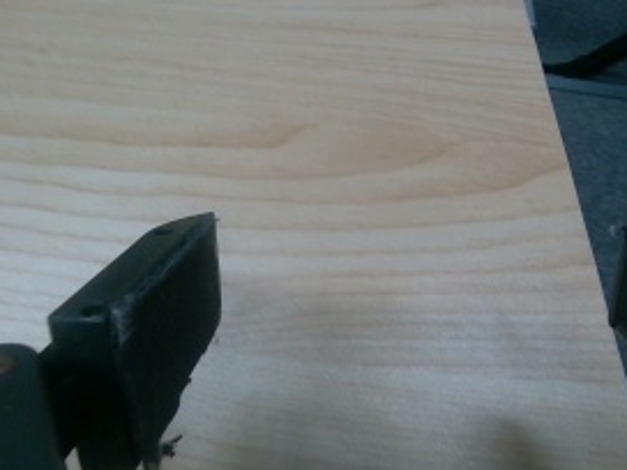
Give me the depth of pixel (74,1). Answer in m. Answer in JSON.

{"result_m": 0.227}

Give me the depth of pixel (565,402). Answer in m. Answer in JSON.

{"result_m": 0.116}

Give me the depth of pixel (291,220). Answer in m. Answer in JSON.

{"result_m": 0.151}

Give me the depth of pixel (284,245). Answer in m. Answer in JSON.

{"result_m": 0.146}

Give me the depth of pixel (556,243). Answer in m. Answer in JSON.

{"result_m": 0.145}

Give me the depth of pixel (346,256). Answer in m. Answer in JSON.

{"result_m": 0.143}

